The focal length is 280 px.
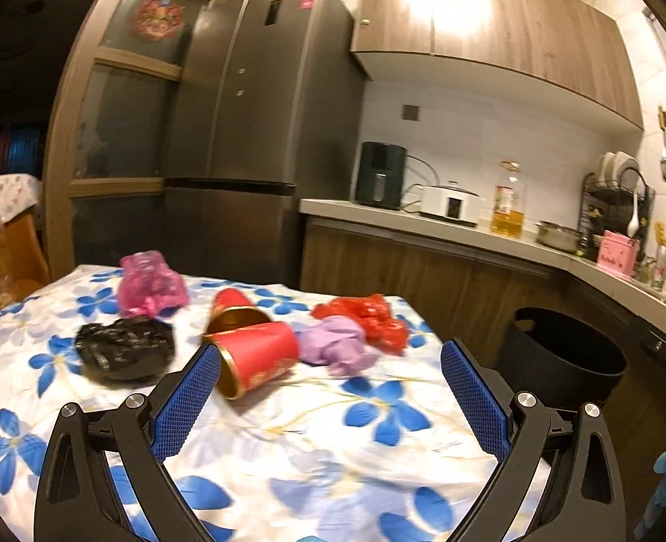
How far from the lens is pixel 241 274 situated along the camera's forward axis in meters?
1.01

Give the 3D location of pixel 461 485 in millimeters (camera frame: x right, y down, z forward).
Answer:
(105, 175, 154)

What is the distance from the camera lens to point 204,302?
401mm

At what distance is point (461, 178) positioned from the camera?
1.25m

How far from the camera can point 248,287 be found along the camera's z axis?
50.4cm

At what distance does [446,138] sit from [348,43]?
70.2 cm

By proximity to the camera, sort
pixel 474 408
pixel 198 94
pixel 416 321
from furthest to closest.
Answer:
pixel 198 94
pixel 416 321
pixel 474 408

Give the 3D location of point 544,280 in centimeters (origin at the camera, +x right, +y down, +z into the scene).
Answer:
(72.3, 3.3, 73.4)

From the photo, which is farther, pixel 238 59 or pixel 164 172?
pixel 164 172

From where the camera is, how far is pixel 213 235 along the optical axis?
3.336ft

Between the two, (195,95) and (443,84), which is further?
(443,84)

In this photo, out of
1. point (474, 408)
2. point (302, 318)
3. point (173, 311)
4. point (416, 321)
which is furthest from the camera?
point (416, 321)

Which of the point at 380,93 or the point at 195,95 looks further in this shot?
the point at 380,93

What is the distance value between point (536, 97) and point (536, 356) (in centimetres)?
137.6

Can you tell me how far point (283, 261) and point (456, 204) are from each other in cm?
71.9

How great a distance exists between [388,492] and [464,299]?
0.81 metres

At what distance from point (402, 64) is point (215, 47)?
880 millimetres

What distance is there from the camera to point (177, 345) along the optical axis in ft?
0.92

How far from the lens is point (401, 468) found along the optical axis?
0.571ft

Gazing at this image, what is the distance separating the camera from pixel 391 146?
1.15m

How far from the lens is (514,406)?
0.06 meters

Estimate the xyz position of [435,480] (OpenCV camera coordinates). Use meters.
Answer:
(0.083, 0.169, 0.162)

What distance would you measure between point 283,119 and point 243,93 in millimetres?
232
